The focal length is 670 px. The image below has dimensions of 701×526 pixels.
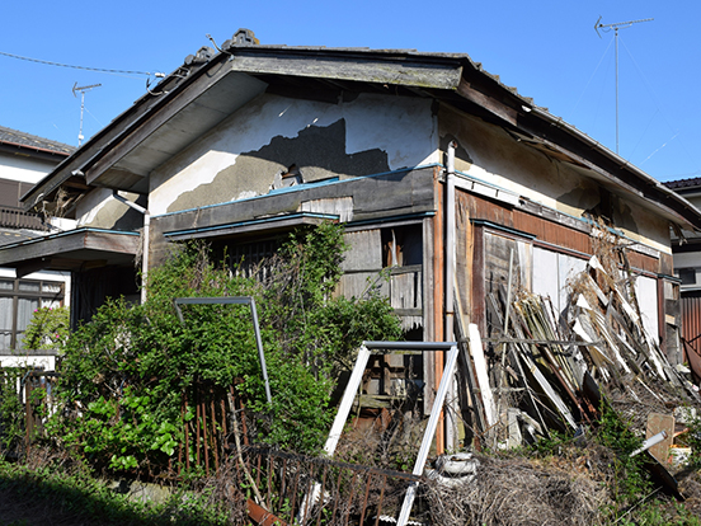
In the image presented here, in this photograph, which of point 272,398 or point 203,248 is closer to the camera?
point 272,398

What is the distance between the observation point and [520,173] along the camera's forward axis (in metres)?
8.43

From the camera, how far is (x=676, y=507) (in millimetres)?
5729

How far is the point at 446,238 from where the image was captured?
699 centimetres

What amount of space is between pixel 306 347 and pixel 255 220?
1.84 metres

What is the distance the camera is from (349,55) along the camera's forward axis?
283 inches

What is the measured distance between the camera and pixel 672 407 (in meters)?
8.13

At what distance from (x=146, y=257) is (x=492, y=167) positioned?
17.0 ft

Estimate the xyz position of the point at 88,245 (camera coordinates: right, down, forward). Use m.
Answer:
(-3.63, -0.24, 9.31)

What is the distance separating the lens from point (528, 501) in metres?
4.75

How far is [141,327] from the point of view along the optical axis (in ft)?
21.6

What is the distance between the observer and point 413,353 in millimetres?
7027

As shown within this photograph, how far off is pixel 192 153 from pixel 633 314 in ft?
22.8

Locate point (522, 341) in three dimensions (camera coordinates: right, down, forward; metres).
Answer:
(1.80, 0.82, 6.97)

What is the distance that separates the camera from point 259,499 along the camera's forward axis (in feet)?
17.8

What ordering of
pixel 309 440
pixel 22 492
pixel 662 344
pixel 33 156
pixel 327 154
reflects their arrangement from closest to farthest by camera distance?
pixel 309 440, pixel 22 492, pixel 327 154, pixel 662 344, pixel 33 156

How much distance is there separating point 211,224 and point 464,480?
549cm

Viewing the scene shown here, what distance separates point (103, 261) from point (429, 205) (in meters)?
6.24

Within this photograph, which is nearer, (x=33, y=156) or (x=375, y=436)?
(x=375, y=436)

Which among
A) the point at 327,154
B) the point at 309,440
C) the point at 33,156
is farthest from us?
the point at 33,156

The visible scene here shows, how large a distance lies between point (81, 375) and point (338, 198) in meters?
3.35

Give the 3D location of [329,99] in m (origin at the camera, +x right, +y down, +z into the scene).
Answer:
(-0.25, -1.98, 8.13)

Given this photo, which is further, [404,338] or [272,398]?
[404,338]
